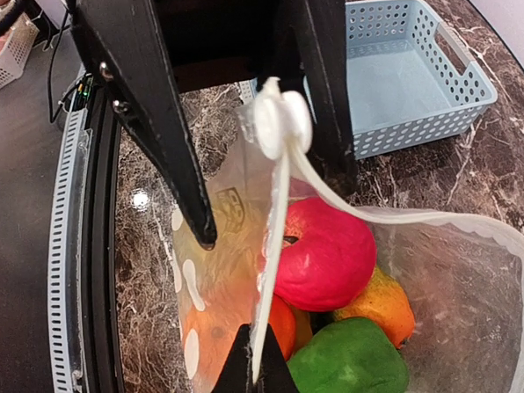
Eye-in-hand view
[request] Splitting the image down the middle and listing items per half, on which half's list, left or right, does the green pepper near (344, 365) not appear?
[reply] left
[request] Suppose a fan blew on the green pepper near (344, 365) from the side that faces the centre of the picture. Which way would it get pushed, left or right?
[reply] right
